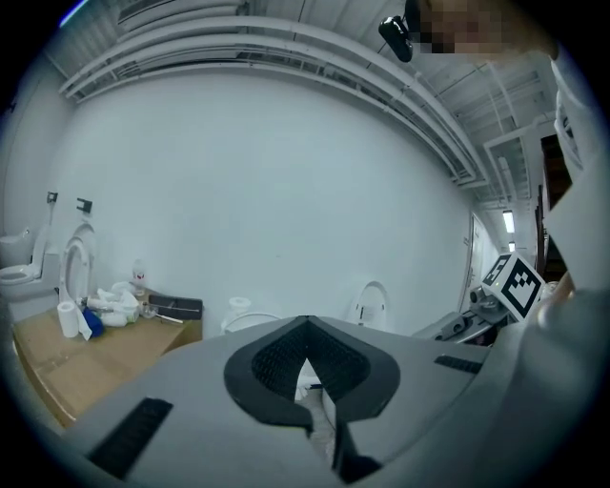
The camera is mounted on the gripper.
Question: What's the depth of point [256, 181] in this frame?
Answer: 0.805 m

Question: is point [192, 240] closer than 0.43 m to the camera
Answer: no

Question: If you measured from the camera, would point [414, 233] or point [360, 188] be closer?
Answer: point [360, 188]

Question: distance camera point [281, 270]
Answer: 0.839 m

Question: Quick one: depth of point [412, 214]?
Answer: 1.127 m

